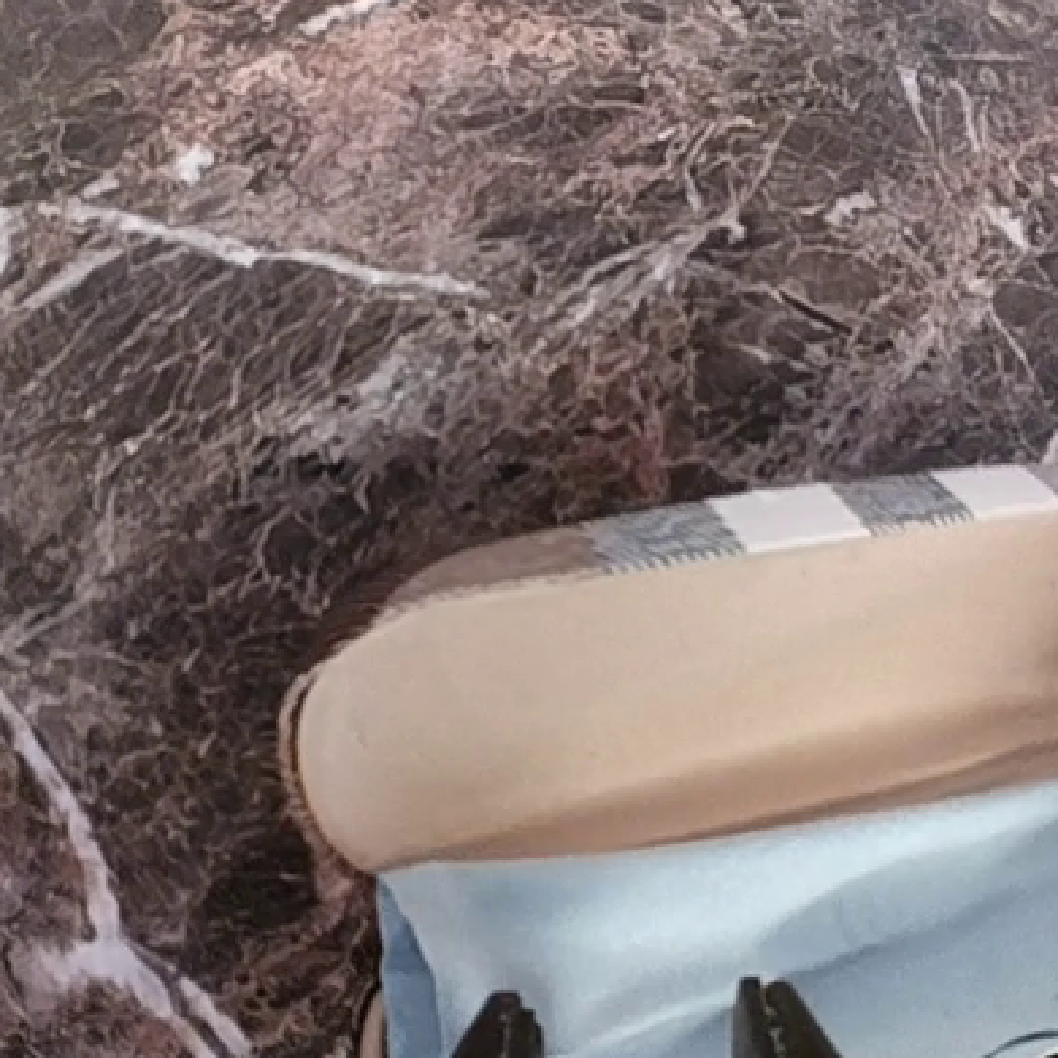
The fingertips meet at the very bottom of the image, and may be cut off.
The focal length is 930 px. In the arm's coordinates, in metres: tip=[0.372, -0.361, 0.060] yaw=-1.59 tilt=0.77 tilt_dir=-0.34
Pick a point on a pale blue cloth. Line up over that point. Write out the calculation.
Pale blue cloth: at (964, 940)
Spot straight below the gripper: (597, 992)
Offset right in the picture ≈ 0.056 m
Offset up in the picture ≈ 0.002 m
Picture right, in the arm's axes = (cos(yaw), sin(yaw)) = (cos(-1.59), sin(-1.59)) = (-0.019, -1.000)
Picture up, in the arm's axes = (-sin(yaw), cos(yaw)) = (1.000, -0.019)
Move = offset right · picture right + offset up · picture up = 0.056 · (-0.019, -1.000) + 0.002 · (1.000, -0.019) = (0.001, -0.056) m
Target = tip + move = (0.372, -0.361) + (0.001, -0.056) = (0.373, -0.417) m
Length of the move = √(0.001² + (-0.056)²) = 0.056 m
Lined up to begin with (within 0.02 m)? 0.056 ≥ 0.02, so no
